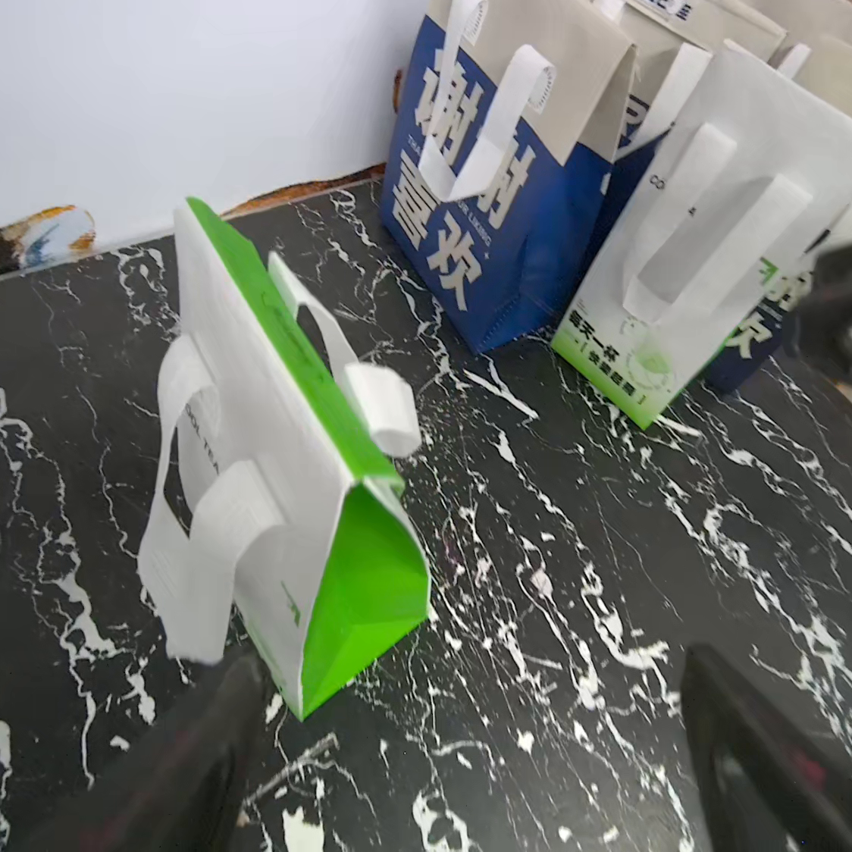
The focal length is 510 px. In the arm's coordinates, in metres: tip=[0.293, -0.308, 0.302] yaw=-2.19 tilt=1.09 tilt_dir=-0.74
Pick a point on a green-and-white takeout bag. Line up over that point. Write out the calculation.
Green-and-white takeout bag: pixel (275, 431)
Going straight down, the gripper lands at: (380, 738)
Gap right in the image ~ -0.054 m
Gap up in the image ~ 0.066 m
Image right, in the arm's axes = (cos(yaw), sin(yaw)) = (cos(-2.19), sin(-2.19)) = (-0.580, -0.814)
Image up, in the arm's axes = (-sin(yaw), cos(yaw)) = (0.814, -0.580)
Move = gap right * image right + gap up * image up = -0.054 * (-0.580, -0.814) + 0.066 * (0.814, -0.580) = (0.085, 0.006) m
Goal = tip + move = (0.293, -0.308) + (0.085, 0.006) = (0.378, -0.302) m
Distance to move = sqrt(0.085**2 + 0.006**2) = 0.085 m
Already lined up (within 0.02 m)? 0.085 >= 0.02, so no
